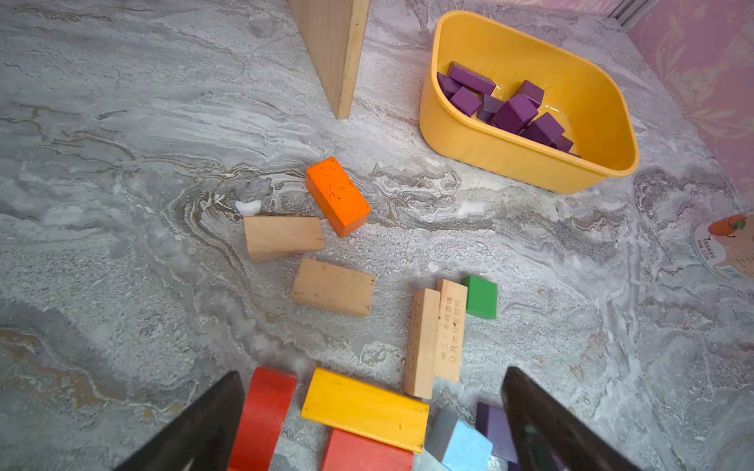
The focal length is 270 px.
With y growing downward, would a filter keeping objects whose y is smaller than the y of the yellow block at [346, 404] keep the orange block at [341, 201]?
Yes.
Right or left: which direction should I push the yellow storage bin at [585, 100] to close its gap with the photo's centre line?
Left.
